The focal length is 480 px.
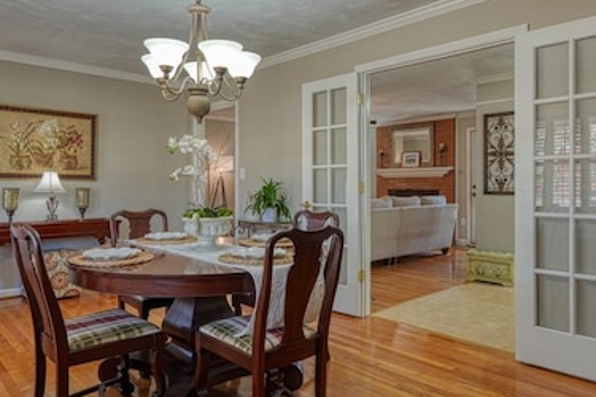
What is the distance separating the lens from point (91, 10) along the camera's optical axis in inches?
132

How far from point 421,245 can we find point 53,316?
5766 millimetres

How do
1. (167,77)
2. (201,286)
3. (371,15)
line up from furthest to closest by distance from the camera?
1. (371,15)
2. (167,77)
3. (201,286)

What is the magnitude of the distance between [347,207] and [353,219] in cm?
13

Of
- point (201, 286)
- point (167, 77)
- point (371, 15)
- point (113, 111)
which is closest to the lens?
point (201, 286)

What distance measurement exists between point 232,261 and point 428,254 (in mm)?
5730

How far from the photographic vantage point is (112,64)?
4.90 meters

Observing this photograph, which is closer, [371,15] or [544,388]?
[544,388]

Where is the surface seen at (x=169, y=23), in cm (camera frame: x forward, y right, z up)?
(364, -99, 136)

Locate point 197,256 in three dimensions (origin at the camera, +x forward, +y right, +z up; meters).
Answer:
(2.42, -0.51, -0.29)

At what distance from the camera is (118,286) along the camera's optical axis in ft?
6.58

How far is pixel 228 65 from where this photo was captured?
2424 mm

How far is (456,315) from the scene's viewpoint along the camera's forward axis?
414 centimetres

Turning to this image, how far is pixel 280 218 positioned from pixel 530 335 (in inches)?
92.0

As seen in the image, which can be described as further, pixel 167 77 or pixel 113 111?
pixel 113 111

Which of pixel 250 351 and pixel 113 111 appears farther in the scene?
pixel 113 111

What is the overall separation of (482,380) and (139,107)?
438 centimetres

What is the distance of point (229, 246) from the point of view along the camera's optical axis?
274 centimetres

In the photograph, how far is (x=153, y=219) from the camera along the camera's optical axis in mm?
5473

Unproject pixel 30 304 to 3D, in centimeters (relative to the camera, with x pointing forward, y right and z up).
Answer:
(212, -119, -47)

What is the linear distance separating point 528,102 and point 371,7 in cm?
125

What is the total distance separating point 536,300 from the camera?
2.99 meters

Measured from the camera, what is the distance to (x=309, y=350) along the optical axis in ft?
6.96
